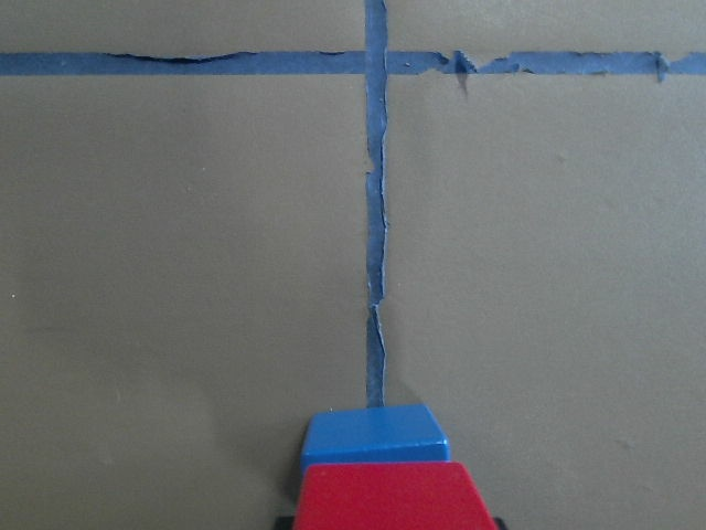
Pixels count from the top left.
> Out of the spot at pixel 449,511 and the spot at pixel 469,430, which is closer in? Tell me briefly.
The closer one is the spot at pixel 449,511.
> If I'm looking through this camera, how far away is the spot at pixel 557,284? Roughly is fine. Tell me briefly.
It's roughly 223 millimeters from the lens.
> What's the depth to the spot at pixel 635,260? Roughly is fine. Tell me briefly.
The spot at pixel 635,260 sits about 224 millimeters away.
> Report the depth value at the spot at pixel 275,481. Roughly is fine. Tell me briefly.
Around 219 millimeters.
